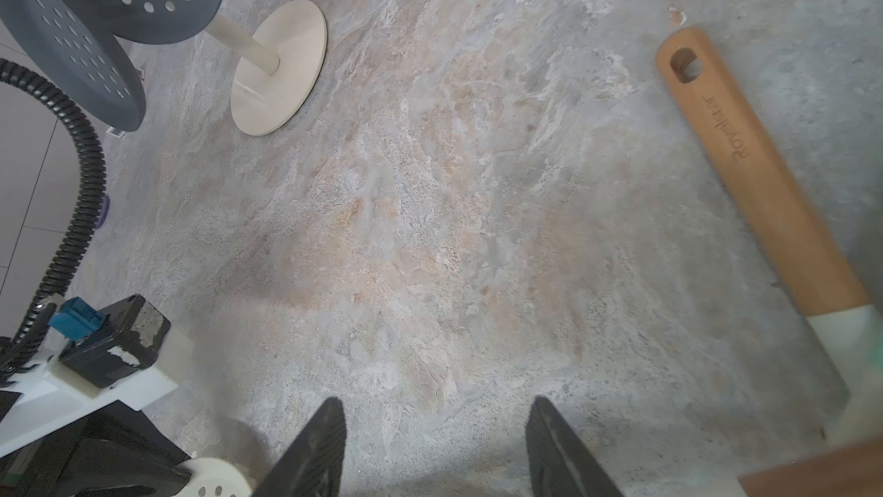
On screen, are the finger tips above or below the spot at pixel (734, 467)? Above.
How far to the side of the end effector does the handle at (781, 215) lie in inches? Right by 5.3 inches.
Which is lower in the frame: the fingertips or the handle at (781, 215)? The fingertips.
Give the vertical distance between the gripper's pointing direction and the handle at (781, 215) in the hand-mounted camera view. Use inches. Up by 1.0 inches.
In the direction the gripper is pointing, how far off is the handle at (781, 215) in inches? ~2.4 inches.
